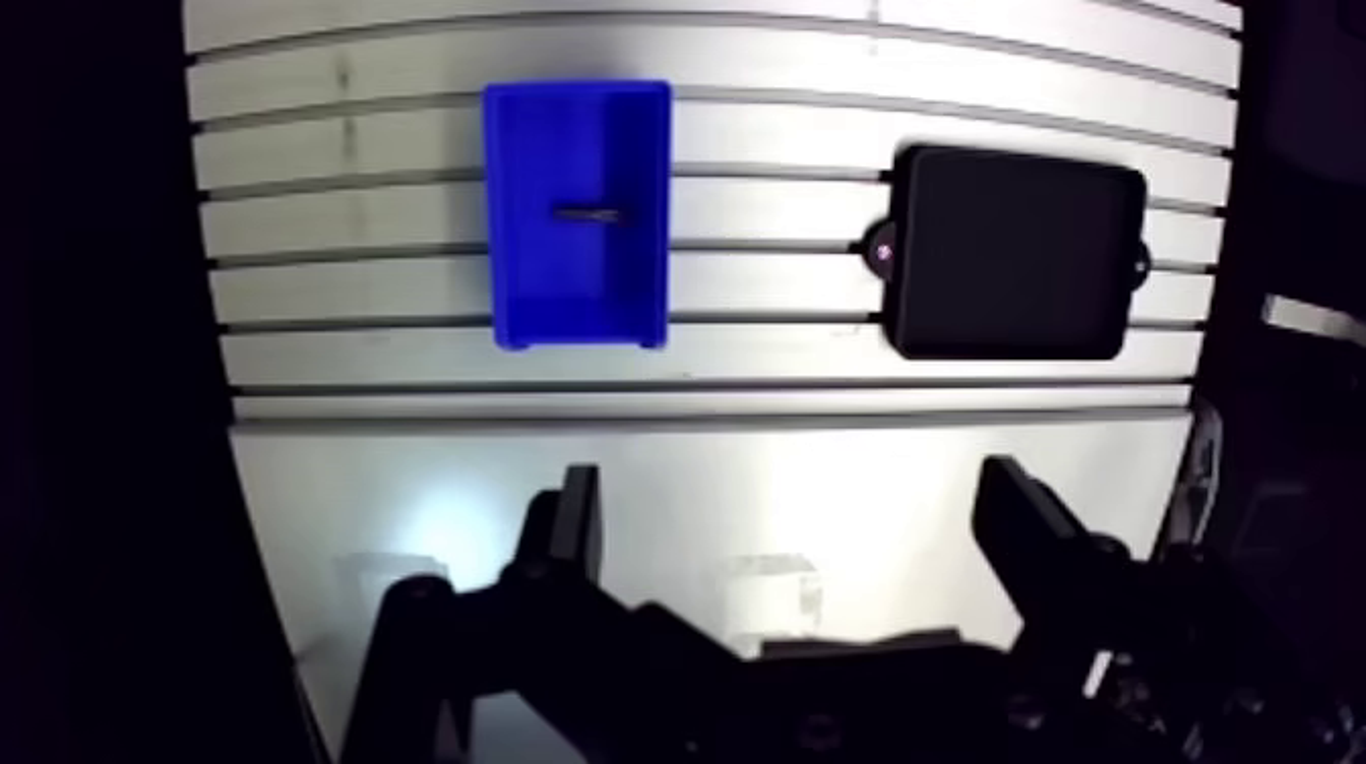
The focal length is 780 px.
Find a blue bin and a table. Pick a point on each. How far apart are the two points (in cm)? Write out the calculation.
Blue bin: at (533, 285), depth ≈ 51.0 cm
Table: at (773, 437), depth ≈ 55.4 cm
Difference in the image plane ≈ 19.5 cm
Depth difference = 55.4 - 51.0 = 4.4 cm
Straight-line distance = √(difference in the image plane² + depth difference²) = √(19.5² + 4.4²) = 20.0 cm
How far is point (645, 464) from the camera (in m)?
0.56
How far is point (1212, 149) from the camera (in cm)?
49.2
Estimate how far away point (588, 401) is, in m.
0.55
